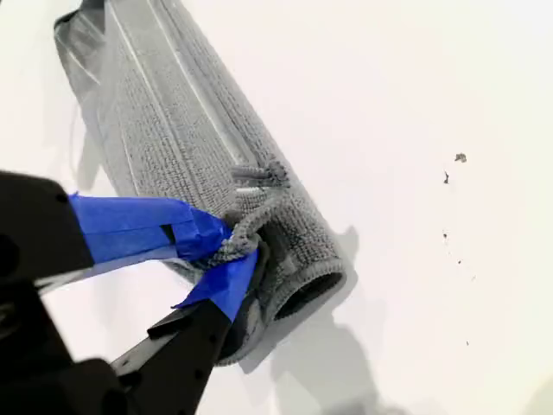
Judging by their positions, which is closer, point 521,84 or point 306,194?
point 521,84

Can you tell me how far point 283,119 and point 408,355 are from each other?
0.378 feet

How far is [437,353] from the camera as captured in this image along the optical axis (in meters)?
0.141

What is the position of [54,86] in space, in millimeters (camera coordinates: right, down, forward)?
(-182, -97, 317)

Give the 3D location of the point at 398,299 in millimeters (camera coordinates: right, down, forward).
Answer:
(46, 36, 151)

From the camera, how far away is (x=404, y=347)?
0.149m

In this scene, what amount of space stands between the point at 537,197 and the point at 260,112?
0.403 feet

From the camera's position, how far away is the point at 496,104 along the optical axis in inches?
5.22

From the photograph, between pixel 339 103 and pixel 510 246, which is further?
pixel 339 103

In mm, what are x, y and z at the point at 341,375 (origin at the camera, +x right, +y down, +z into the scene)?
(26, 71, 165)

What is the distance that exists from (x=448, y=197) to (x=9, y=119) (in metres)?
0.403

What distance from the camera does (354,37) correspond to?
0.549 ft

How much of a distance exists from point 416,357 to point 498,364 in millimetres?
27

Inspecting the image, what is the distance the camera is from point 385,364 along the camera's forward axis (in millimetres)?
153

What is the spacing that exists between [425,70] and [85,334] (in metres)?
0.266

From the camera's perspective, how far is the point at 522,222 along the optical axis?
12.6cm

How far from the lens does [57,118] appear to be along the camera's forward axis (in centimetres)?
31.5

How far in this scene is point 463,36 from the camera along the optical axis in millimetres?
140

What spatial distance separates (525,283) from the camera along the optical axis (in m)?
0.125

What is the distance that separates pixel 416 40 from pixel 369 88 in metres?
0.024
